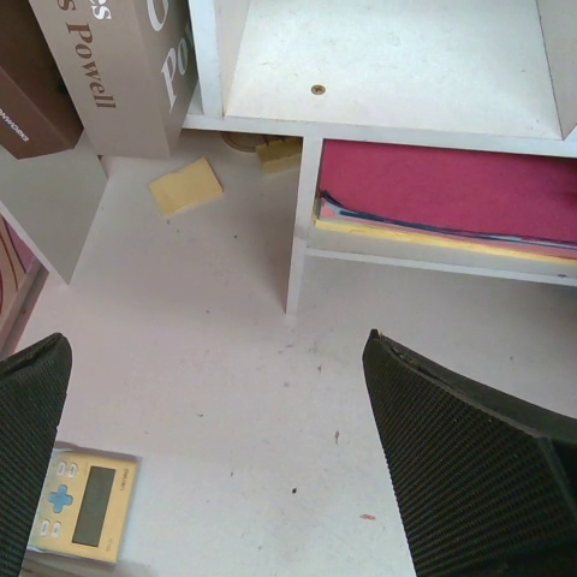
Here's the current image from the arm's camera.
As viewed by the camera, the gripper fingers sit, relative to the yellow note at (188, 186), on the right.
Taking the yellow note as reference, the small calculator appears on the left side in the photo.
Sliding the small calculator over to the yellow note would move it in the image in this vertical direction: up.
